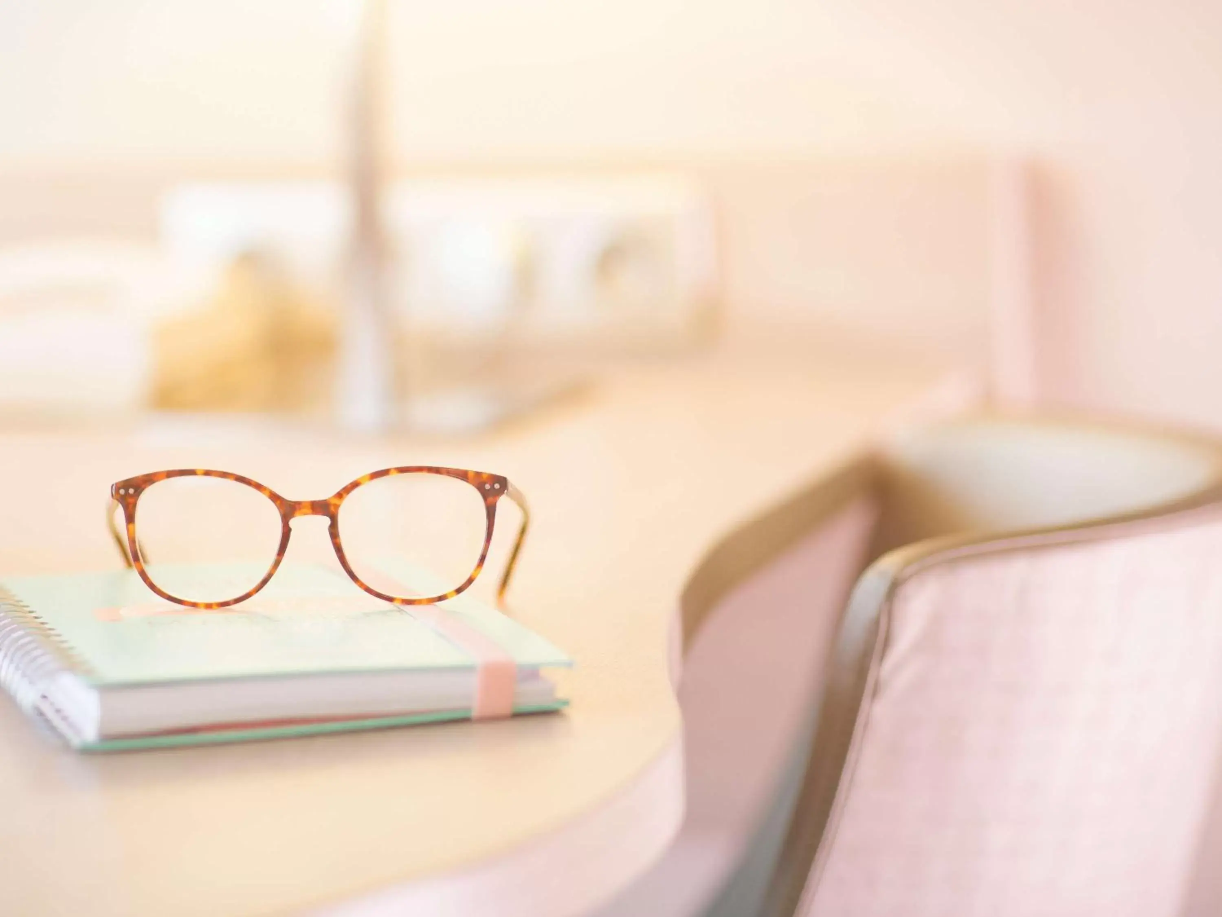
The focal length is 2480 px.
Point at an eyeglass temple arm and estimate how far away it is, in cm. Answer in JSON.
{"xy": [518, 541], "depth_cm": 85.9}
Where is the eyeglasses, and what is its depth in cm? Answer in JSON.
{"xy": [361, 517], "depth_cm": 102.5}
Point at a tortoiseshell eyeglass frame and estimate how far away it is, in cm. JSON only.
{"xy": [326, 509], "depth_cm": 81.4}
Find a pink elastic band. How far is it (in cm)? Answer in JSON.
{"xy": [485, 660], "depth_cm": 74.8}
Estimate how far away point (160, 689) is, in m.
0.719
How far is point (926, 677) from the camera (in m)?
0.911
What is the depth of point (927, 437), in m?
1.231
